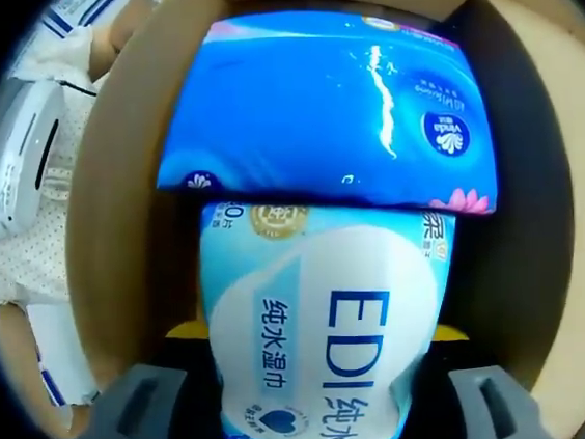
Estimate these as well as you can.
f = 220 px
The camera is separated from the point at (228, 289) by 7 centimetres.
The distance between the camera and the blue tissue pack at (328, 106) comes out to 6 centimetres.
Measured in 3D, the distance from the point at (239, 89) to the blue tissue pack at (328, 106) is 3 centimetres.
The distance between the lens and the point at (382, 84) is 6 centimetres.
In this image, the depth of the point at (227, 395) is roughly 6 centimetres.
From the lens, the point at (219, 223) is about 7 centimetres away.
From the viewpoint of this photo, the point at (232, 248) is 7 centimetres away.
